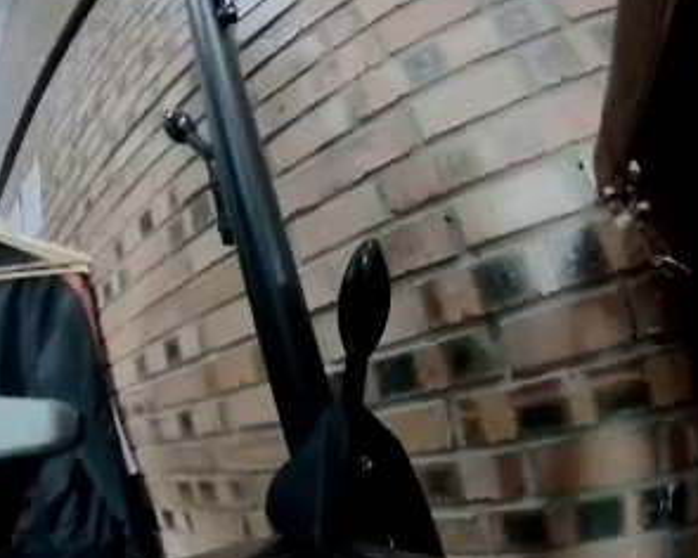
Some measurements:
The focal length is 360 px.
Out of the rack hook located at [363, 296] and point [192, 370], which is closer in? Answer: The rack hook located at [363, 296]
Is point [36, 128] nearer to the point the photo was taken from than point [535, 530]? Answer: Nope
Which is nearer to us in this shot, point [5, 329] or point [592, 143]? Answer: Point [592, 143]
